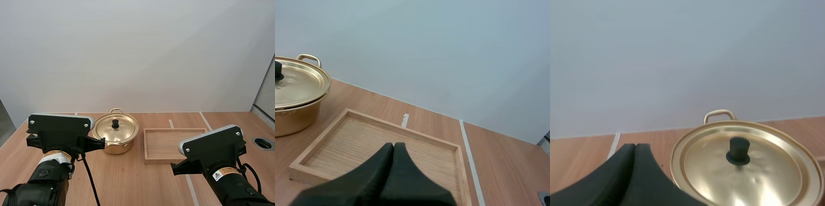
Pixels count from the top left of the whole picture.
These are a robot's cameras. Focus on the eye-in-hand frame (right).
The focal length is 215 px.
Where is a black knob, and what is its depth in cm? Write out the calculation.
Pixel: (738, 151)
Opposite edges: (738, 136), (738, 164)
Apparent span = 164 - 136 = 28 px
True span: about 3.3 cm
Distance from the camera = focal length * true span / apparent span = 215 * 3.3 / 28 = 25.3 cm
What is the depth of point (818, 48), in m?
0.398
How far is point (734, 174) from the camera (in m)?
0.241
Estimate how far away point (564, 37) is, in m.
0.409
